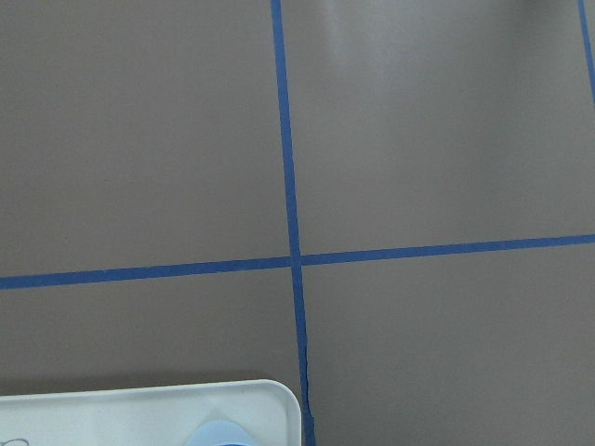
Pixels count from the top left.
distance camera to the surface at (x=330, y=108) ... 43.4 cm
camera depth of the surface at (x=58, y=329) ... 35.2 cm
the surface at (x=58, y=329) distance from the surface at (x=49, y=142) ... 15.6 cm
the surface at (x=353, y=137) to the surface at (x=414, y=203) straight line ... 9.1 cm
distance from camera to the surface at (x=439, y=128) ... 46.3 cm
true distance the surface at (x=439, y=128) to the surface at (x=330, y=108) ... 12.3 cm
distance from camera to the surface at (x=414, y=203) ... 44.6 cm
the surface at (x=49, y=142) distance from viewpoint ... 36.6 cm
